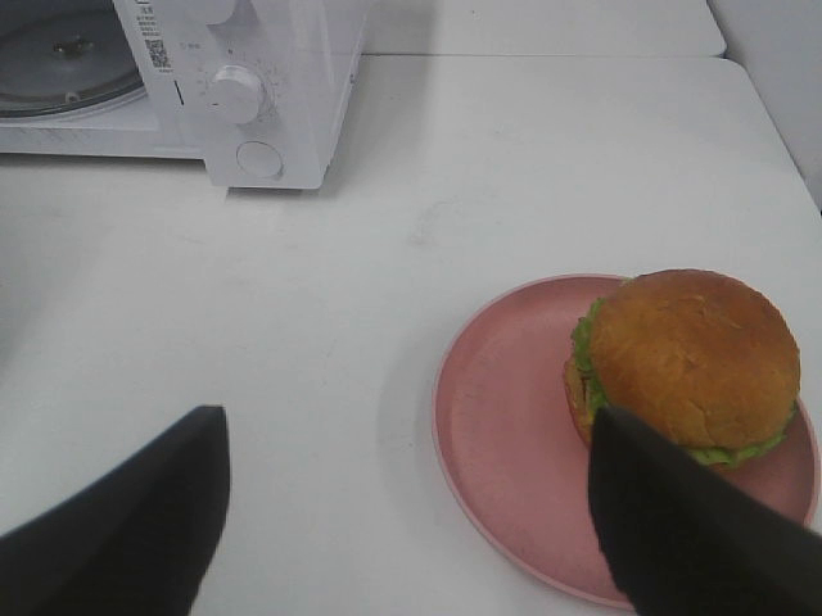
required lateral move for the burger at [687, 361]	right
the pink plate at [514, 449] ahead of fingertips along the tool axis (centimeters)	21
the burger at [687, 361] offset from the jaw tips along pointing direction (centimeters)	17
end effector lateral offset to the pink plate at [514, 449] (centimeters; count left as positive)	-6
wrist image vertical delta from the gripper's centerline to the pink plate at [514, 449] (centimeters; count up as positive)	-15
